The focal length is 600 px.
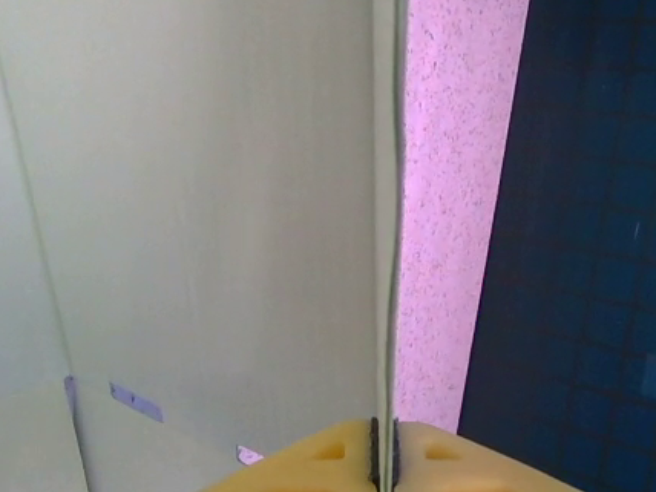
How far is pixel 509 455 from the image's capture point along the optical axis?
517mm

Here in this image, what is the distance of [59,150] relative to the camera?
7.14 inches

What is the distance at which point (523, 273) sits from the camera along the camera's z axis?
507 mm

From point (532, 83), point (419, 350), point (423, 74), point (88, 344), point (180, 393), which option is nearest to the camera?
point (180, 393)

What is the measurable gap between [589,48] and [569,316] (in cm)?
22.3

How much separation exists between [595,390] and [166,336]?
0.41 metres

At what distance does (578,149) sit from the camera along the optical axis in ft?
1.57

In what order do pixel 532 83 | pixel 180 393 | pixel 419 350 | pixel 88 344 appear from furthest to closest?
pixel 532 83, pixel 419 350, pixel 88 344, pixel 180 393

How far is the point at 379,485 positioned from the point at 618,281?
17.99 inches

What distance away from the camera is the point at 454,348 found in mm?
493

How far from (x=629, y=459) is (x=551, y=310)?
0.434ft

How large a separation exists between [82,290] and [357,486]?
149 millimetres

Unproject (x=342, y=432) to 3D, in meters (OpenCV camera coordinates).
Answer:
(0.002, 0.026, 0.085)

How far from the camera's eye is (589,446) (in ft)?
1.58

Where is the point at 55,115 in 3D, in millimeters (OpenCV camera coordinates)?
(-78, -37, 177)

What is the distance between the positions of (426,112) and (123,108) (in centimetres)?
24.1

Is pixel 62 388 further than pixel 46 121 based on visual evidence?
Yes

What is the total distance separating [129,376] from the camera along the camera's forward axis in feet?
0.63

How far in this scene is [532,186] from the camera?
0.50 metres

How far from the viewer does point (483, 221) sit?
0.50 metres

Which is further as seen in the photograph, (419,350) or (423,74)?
(419,350)

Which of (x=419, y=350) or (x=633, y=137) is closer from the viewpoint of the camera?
(x=419, y=350)

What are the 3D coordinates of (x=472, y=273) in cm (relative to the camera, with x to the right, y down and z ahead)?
(12.2, 2.3, 49.7)
